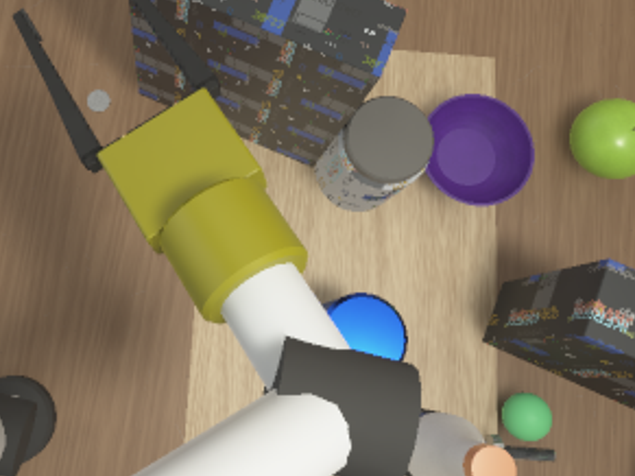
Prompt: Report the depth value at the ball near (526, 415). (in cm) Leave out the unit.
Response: 82

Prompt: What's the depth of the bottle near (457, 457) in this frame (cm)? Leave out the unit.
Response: 64

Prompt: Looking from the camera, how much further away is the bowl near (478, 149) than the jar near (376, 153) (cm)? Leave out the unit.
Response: 16

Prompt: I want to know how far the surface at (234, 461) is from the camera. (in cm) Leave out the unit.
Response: 35

